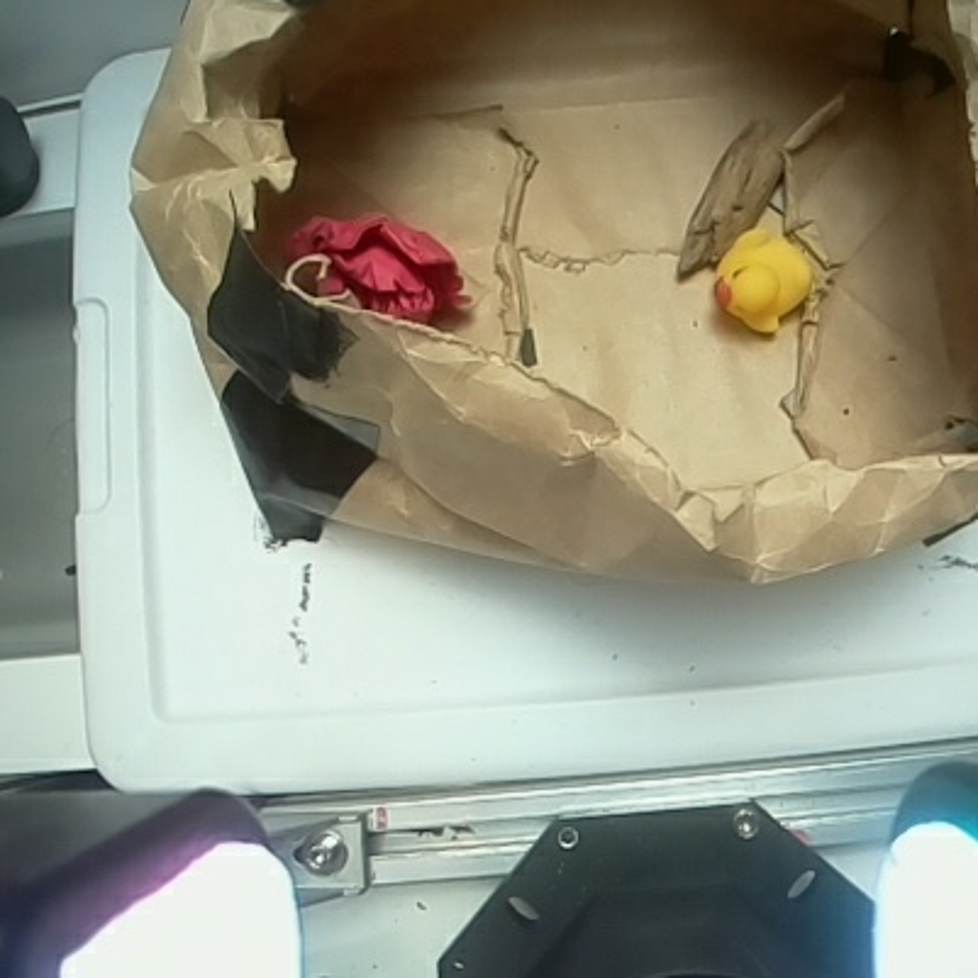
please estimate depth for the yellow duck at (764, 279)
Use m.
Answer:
I'd say 0.275m.
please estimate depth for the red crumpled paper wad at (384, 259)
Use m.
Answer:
I'd say 0.260m.
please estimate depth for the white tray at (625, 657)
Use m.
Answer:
I'd say 0.287m.
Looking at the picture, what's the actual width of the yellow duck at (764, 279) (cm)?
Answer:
Roughly 3.3cm.
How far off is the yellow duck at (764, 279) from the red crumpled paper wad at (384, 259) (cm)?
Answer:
~12.9cm
